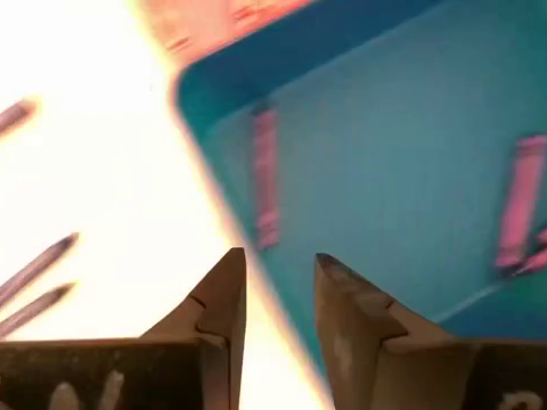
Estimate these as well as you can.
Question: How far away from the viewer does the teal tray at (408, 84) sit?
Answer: Estimated at 22.7 centimetres.

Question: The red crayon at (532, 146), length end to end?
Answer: Roughly 8.2 centimetres.

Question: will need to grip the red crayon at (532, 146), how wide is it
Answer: Looks like 1.6 centimetres.

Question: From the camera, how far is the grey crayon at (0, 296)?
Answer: It's about 21.8 centimetres away.

